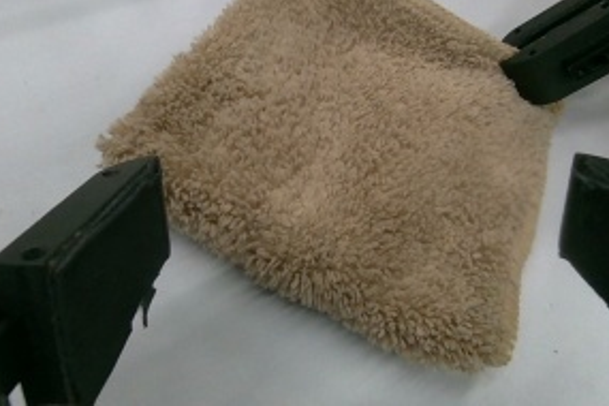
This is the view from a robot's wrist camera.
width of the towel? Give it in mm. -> about 130 millimetres
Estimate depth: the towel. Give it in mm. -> about 161 millimetres
